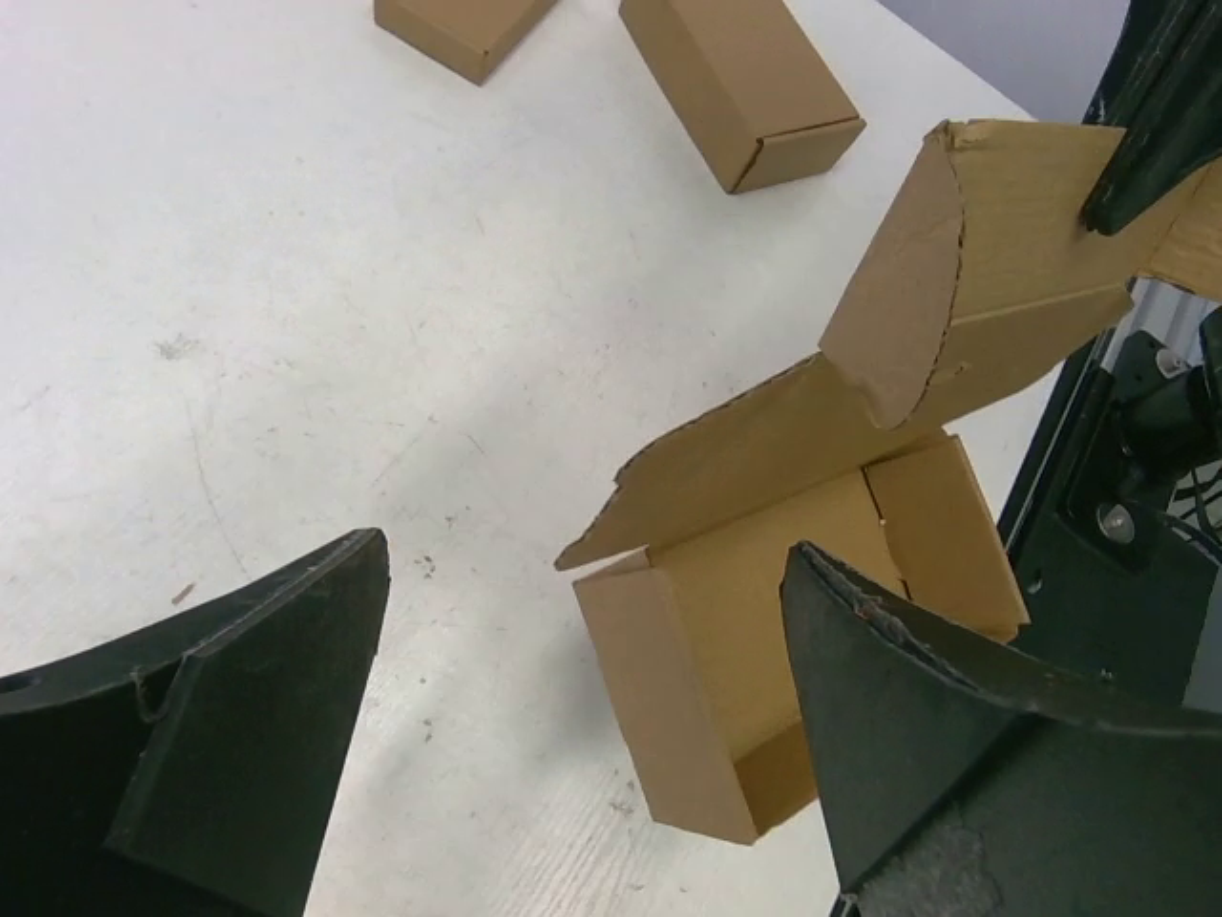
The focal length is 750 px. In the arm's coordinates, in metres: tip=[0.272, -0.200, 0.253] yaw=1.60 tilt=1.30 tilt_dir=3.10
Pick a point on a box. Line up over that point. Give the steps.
Box: pixel (770, 119)
Spot straight below the gripper: (475, 689)
Gap right in the image ~ 0.157 m
Gap up in the image ~ 0.360 m
Image right, in the arm's axes = (cos(yaw), sin(yaw)) = (cos(1.60), sin(1.60)) = (-0.029, 1.000)
Image up, in the arm's axes = (-sin(yaw), cos(yaw)) = (-1.000, -0.029)
Move = gap right * image right + gap up * image up = 0.157 * (-0.029, 1.000) + 0.360 * (-1.000, -0.029) = (-0.365, 0.147) m
Goal = tip + move = (0.272, -0.200) + (-0.365, 0.147) = (-0.093, -0.053) m
Distance to move = sqrt((-0.365)**2 + 0.147**2) = 0.393 m
Lined up to begin with (within 0.02 m)? 0.393 >= 0.02, so no
